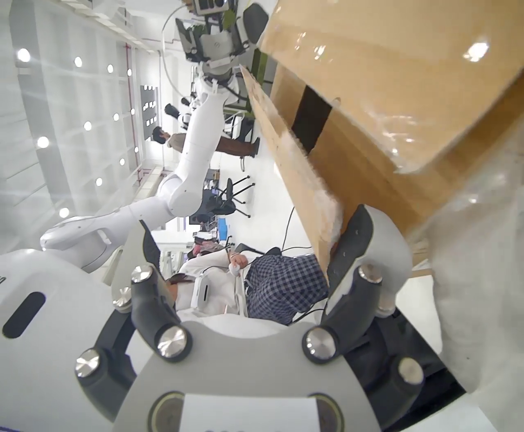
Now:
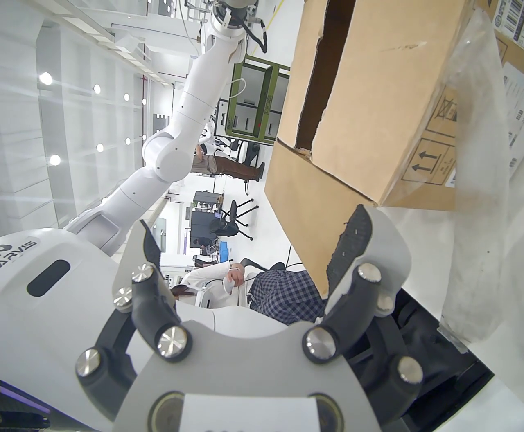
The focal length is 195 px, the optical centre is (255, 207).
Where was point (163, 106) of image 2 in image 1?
[150, 75]
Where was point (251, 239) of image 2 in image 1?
[249, 216]
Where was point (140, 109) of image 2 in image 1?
[125, 81]
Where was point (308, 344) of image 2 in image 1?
on the gripper
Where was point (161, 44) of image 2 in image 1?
[143, 7]
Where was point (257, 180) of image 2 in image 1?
[252, 156]
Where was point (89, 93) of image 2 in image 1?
[70, 68]
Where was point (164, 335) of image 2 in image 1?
on the gripper
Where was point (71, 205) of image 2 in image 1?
[65, 188]
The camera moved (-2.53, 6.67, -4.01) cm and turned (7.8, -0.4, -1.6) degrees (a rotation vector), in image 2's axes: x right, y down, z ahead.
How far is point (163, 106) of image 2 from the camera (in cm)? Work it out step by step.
In image 1: (150, 75)
Lens distortion: too large to triangulate
Depth: about 608.9 cm
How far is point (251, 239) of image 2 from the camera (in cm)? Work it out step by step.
In image 1: (249, 216)
Lens distortion: small
Without the rotation = (249, 216) rotated by (-7.8, 0.4, 1.6) degrees = (250, 243)
Parallax in y = 243 - 239 = 4 px, too small to triangulate
Depth: about 343.4 cm
